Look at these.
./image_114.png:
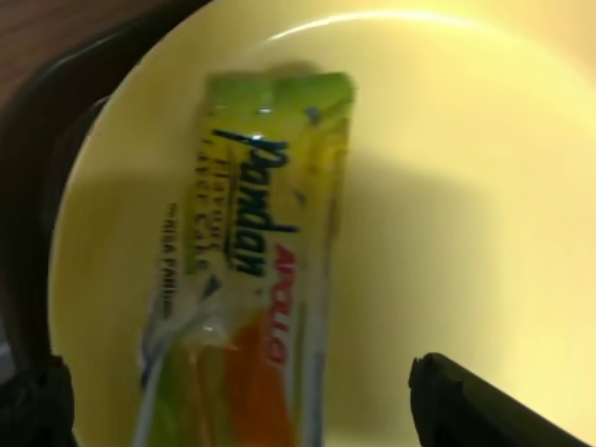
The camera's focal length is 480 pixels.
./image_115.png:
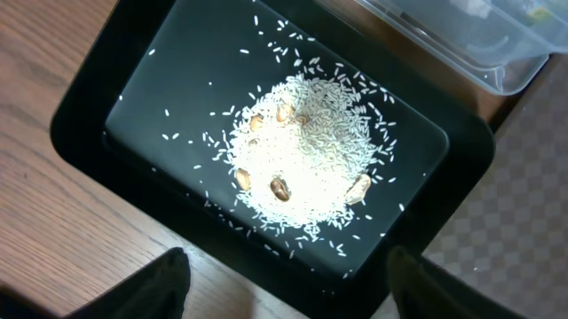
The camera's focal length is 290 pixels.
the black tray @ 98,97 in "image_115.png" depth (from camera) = 218 millimeters
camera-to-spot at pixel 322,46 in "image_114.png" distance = 142 millimeters
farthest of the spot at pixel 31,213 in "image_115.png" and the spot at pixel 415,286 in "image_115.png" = the spot at pixel 31,213 in "image_115.png"
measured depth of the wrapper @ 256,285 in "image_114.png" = 122 millimeters
